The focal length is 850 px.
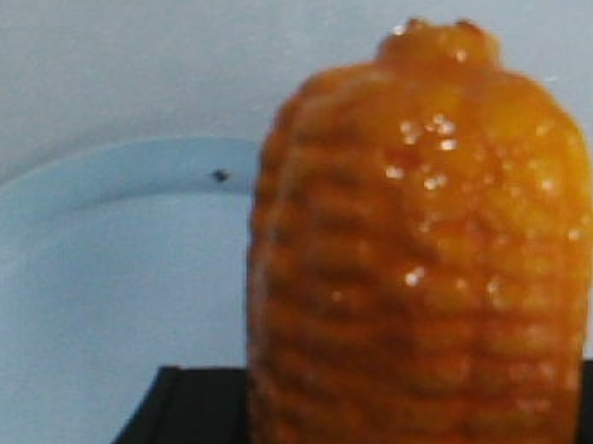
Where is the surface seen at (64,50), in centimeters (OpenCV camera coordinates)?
(-6.3, -4.7, 24.3)

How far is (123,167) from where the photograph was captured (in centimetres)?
23.7

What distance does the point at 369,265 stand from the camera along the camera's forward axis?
0.085 m

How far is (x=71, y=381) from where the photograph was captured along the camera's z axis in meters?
0.230

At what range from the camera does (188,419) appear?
0.327ft

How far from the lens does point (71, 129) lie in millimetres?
240

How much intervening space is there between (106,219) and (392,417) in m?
0.161

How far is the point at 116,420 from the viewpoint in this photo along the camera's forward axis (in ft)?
0.750

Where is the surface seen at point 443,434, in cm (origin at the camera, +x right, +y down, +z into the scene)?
(1.5, 2.2, 8.6)

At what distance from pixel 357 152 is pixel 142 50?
170mm

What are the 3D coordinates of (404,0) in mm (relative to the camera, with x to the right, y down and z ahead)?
(32, -65, 247)

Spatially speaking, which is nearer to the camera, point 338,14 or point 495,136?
point 495,136

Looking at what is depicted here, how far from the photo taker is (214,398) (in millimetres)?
103

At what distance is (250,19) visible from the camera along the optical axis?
0.245m

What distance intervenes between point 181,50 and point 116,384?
0.093 metres

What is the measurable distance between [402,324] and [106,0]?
0.188 metres

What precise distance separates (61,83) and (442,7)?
0.110m

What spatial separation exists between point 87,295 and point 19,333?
19mm

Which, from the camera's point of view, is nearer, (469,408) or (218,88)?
(469,408)

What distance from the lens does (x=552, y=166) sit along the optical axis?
0.296 ft

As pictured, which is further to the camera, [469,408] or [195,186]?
[195,186]
